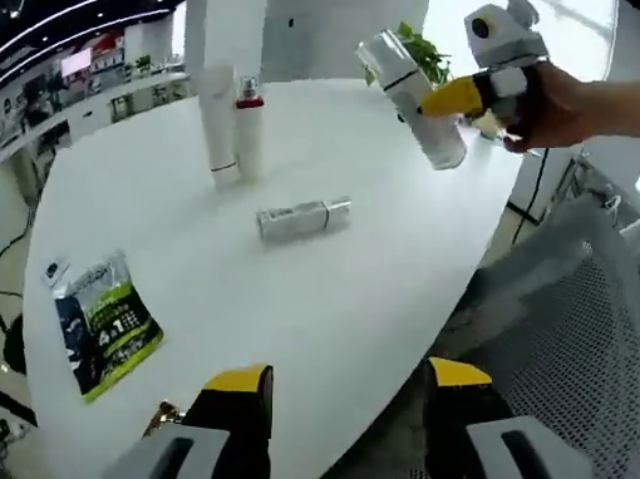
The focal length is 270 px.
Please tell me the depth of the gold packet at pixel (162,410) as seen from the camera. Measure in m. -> 0.139 m
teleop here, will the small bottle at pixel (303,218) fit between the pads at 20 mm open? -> nope
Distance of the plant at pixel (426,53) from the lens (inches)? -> 33.8 in
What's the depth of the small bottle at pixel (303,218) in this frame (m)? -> 0.301 m
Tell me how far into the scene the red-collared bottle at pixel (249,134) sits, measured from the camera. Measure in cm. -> 33.5 cm
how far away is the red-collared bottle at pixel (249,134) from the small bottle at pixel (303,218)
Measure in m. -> 0.157 m
